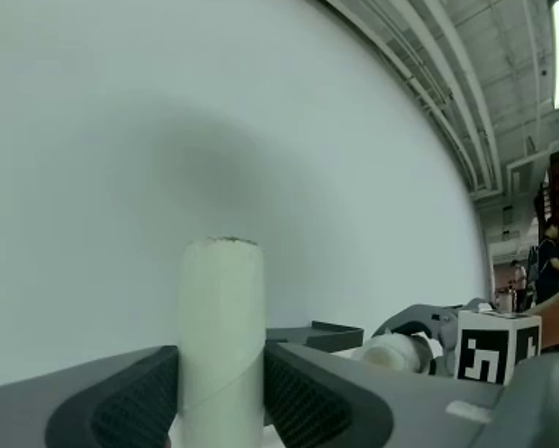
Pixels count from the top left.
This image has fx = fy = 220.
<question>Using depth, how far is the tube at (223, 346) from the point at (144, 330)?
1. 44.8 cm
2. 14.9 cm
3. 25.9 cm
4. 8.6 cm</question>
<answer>2</answer>
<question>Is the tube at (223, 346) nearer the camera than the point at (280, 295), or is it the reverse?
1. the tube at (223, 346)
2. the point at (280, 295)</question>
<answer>1</answer>
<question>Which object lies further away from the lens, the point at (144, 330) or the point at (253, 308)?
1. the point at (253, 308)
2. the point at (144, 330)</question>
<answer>2</answer>
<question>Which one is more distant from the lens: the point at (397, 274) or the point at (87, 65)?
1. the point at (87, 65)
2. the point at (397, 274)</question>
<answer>2</answer>
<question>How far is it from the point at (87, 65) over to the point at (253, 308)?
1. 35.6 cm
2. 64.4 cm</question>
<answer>1</answer>
